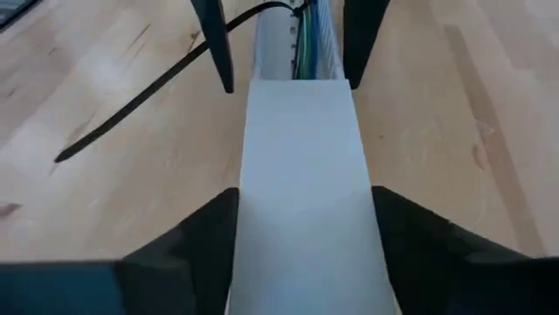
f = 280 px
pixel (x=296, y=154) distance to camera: 4.3in
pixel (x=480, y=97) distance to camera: 8.1in
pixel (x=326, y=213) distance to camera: 3.8in
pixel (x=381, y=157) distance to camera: 6.9in
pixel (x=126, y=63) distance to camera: 9.2in
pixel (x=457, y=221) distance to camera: 5.9in
